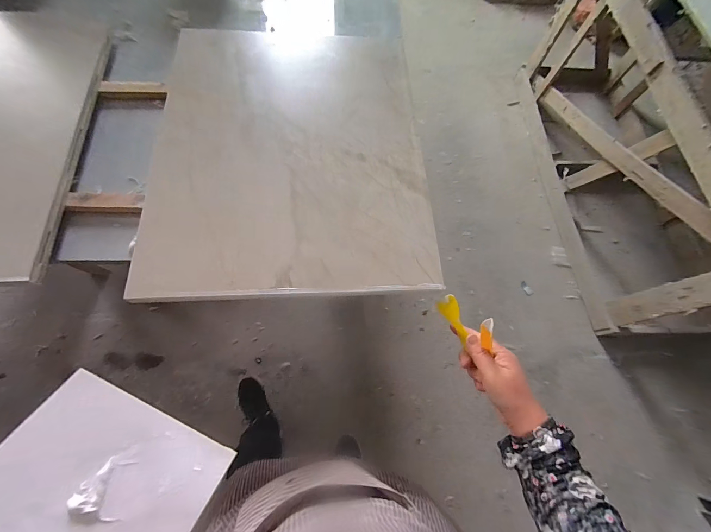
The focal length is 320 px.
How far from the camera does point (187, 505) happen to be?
28.6 centimetres

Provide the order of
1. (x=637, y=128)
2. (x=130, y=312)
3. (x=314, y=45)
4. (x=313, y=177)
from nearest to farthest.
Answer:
1. (x=313, y=177)
2. (x=314, y=45)
3. (x=130, y=312)
4. (x=637, y=128)

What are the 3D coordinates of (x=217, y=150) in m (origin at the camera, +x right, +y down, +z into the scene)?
(-0.223, -0.187, 0.511)

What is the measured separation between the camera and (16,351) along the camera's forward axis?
1198 millimetres

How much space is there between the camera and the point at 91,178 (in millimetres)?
513

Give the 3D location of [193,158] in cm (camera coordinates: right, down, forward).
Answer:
(-25.7, -17.1, 50.3)

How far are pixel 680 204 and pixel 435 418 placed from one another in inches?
41.85

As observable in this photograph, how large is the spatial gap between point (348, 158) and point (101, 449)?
1.551 feet

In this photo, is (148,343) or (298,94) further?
(148,343)

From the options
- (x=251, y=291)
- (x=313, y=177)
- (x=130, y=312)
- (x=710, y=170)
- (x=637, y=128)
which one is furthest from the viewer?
(x=637, y=128)

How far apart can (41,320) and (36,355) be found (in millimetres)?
139

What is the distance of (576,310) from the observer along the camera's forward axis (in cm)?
137.9

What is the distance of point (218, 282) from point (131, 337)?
3.375 feet

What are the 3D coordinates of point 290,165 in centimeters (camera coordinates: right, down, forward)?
(-10.4, -16.0, 50.8)

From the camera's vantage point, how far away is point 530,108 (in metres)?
1.66

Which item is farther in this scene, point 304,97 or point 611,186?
point 611,186

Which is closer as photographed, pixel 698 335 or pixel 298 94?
pixel 298 94

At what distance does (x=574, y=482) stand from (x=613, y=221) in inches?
60.79

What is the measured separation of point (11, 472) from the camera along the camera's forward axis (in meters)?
0.28

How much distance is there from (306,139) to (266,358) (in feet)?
3.16

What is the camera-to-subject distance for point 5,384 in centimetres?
117.6

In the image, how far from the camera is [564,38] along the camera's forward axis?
56.89 inches

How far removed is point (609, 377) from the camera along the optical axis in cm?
128.1
